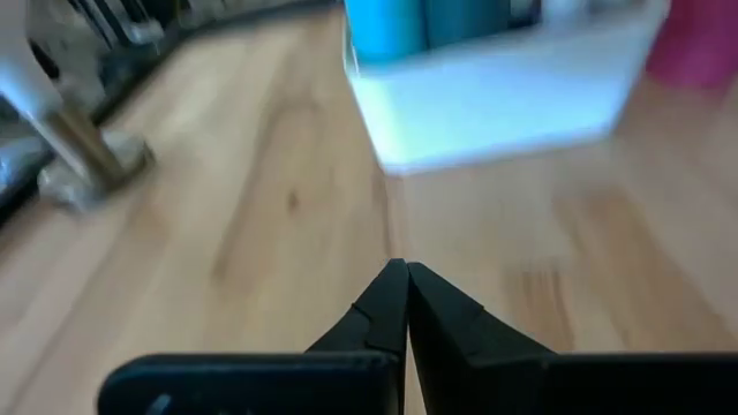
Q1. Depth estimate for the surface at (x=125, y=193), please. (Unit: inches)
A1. 13.2 in.

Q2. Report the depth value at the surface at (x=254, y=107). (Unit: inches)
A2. 16.1 in from the camera.

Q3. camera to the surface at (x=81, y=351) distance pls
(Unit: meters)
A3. Estimated at 0.219 m.

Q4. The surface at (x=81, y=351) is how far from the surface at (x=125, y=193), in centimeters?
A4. That's roughly 16.2 cm.

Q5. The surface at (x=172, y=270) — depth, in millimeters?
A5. 252 mm from the camera.

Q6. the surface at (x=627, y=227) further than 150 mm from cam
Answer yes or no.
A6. Yes

